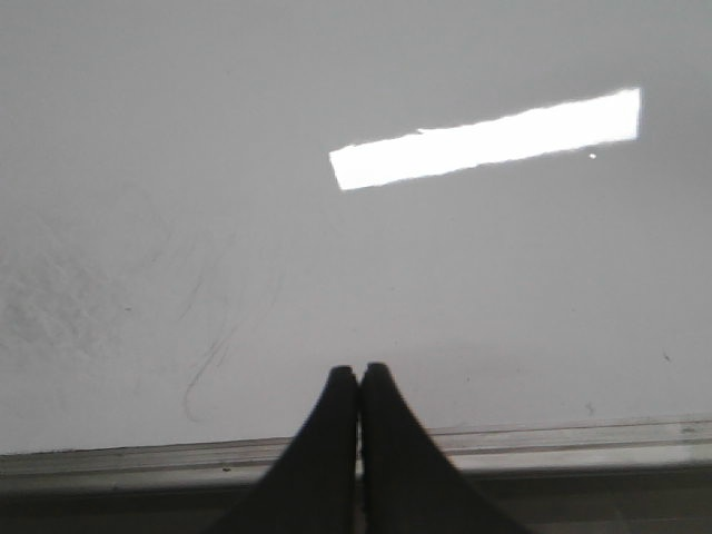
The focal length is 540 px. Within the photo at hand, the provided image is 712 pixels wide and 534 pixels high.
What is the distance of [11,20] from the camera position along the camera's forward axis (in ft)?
1.20

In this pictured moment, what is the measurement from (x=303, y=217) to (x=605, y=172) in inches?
5.74

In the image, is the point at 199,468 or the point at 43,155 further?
the point at 43,155

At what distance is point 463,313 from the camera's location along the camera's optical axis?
248mm

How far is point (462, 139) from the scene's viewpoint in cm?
27.2

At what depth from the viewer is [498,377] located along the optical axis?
0.776 ft

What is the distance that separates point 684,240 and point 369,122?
15.7cm

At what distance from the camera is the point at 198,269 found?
28.5 cm

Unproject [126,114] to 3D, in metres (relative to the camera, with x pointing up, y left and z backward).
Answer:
(0.084, 0.139, -0.325)

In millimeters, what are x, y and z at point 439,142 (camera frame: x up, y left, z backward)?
(57, -40, -274)

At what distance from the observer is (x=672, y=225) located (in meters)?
0.24

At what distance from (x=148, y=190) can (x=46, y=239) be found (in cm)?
6.6

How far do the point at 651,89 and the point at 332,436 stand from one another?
24.6 centimetres

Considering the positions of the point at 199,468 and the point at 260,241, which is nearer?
the point at 199,468

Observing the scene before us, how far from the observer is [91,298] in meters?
0.29

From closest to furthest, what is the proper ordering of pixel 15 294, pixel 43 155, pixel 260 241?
pixel 260 241
pixel 15 294
pixel 43 155

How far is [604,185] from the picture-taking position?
249 millimetres

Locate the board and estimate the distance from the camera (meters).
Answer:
[500,290], 0.247 meters
